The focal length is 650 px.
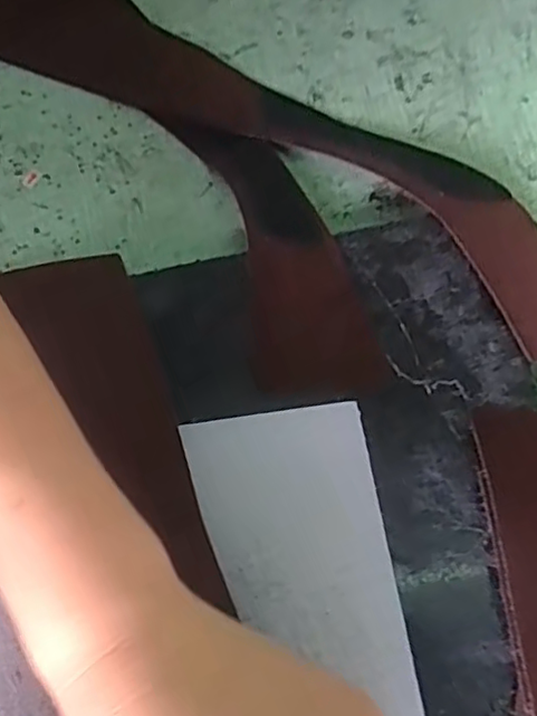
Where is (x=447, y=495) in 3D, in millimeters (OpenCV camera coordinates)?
(72, 59, 278)

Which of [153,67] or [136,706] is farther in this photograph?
[153,67]

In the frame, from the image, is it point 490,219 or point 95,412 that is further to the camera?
point 490,219

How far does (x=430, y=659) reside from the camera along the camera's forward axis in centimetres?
24.8

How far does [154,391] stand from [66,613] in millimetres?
147

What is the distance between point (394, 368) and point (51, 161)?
0.741ft

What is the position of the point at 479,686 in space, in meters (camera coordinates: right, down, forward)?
(0.080, 0.127, 0.245)

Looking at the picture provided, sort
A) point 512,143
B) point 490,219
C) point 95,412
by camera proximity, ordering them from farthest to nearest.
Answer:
point 512,143, point 490,219, point 95,412

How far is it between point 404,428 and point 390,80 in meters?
0.213

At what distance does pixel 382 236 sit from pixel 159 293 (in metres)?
0.107

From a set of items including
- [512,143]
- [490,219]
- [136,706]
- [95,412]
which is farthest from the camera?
[512,143]

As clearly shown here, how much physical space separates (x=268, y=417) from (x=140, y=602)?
0.350ft

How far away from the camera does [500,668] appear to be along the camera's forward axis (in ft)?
0.813

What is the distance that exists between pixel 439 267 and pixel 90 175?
0.192 metres

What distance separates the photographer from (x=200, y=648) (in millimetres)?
162

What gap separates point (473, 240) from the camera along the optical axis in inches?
13.08

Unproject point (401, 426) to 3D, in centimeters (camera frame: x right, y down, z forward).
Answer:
(5.5, 3.2, 29.0)

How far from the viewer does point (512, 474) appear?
275 mm

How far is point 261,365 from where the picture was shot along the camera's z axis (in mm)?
300

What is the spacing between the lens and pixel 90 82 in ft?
1.321

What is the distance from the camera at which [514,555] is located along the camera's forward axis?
260mm

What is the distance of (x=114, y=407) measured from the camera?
0.948 ft
